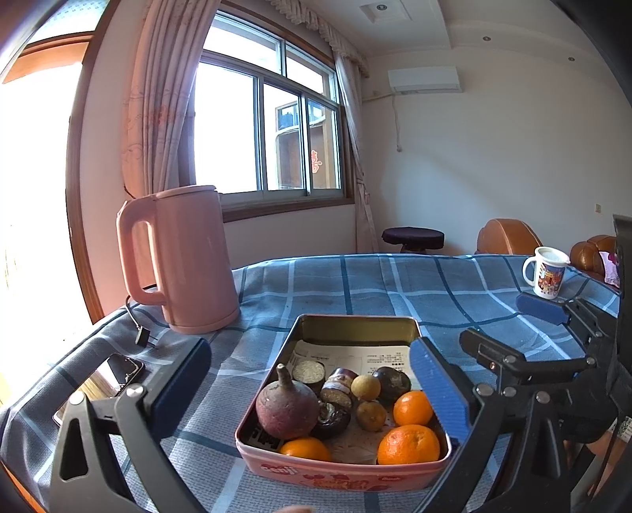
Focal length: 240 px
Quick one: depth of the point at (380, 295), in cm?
41.2 centimetres
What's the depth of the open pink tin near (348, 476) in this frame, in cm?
10.9 centimetres
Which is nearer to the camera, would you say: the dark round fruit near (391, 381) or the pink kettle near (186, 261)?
the dark round fruit
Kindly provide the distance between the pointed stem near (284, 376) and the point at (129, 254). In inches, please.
11.1 inches
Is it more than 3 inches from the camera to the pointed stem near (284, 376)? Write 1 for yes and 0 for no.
1
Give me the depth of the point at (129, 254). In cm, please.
27.6 centimetres
